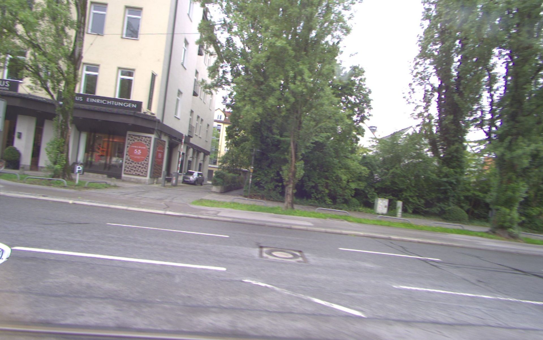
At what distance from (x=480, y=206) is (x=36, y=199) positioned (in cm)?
2741

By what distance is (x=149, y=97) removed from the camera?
20.1 meters

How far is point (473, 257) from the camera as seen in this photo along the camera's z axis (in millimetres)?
8897

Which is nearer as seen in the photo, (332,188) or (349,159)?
(332,188)

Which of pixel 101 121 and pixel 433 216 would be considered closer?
pixel 101 121

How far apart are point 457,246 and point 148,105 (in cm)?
2010

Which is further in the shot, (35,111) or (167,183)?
(167,183)

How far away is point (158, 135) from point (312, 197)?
12.7 meters

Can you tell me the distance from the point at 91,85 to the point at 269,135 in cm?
1520

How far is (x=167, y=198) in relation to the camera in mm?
14075

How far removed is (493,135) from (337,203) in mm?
9657

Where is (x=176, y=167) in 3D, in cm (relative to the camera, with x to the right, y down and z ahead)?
(-877, -93, 2552)

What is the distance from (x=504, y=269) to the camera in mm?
7381

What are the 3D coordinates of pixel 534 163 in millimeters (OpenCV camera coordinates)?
(12892, -685, 13737)

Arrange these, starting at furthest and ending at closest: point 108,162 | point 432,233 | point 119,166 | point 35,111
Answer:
point 119,166 → point 108,162 → point 35,111 → point 432,233

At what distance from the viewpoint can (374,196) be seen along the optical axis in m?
20.7

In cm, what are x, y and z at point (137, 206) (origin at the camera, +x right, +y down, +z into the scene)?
(-508, 106, 1044)

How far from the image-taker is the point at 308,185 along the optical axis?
19.7 m

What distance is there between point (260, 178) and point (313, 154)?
162 inches

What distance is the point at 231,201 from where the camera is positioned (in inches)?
644

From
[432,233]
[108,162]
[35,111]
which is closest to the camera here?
[432,233]

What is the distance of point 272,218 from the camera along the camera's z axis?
11.7m

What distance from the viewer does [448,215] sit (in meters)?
20.2
